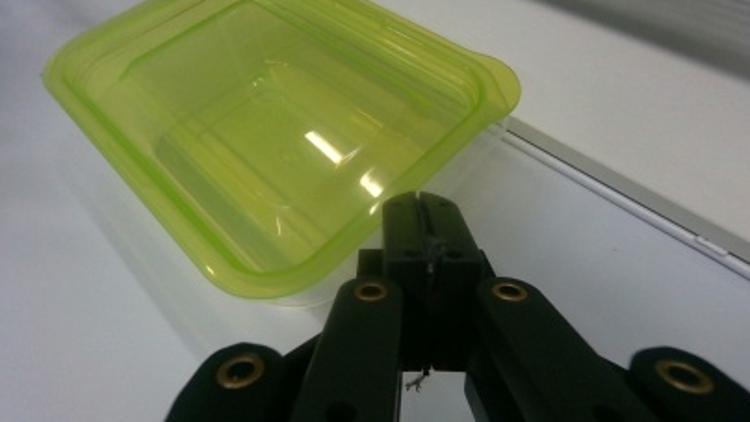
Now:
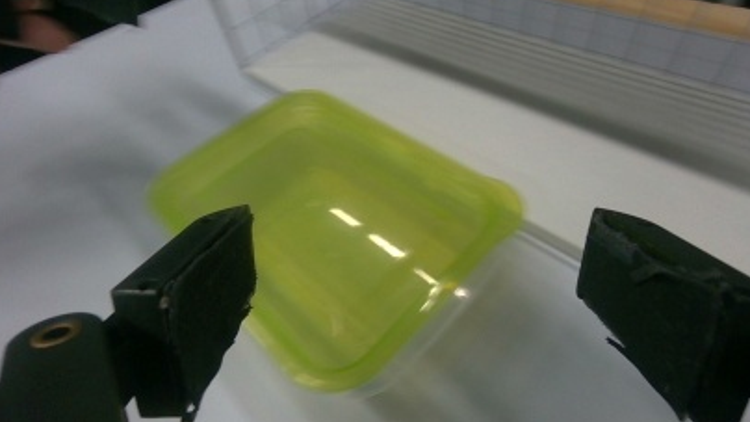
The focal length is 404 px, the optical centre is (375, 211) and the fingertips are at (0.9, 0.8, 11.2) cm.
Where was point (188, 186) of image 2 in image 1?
[104, 66]
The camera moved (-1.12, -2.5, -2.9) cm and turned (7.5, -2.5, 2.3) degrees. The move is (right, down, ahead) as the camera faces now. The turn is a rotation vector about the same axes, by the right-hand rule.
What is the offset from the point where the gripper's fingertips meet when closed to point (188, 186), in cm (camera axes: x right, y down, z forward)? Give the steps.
Match in image 1: (104, 66)
Lens distortion: small
Corrected for the turn = (104, 66) rotated by (-7.5, 2.5, -2.3) degrees = (133, 136)
Disparity in x = 133 - 188 = -55 px
Pixels from centre = 133 - 375 = -242 px
Depth = (focal length × move right - pixels from centre × move ahead) / disparity = (404 × (-1.12) - (-242) × (-2.9)) / (-55) = (-452.48 - 701.8) / (-55) = -1154.28 / (-55) = 21.0 cm
Right of the camera = (x - centre x) × depth / focal length = (188 - 375) × 21.0 / 404 = -9.7 cm
Down from the camera = (y - centre y) × depth / focal length = (186 - 211) × 21.0 / 404 = -1.3 cm
From the fingertips = (right, down, depth) - fingertips = (-9.7, -1.3, 21.0) - (0.9, 0.8, 11.2) = (-10.6, -2.1, 9.8) cm
Would closing now pinch that exact spot? no
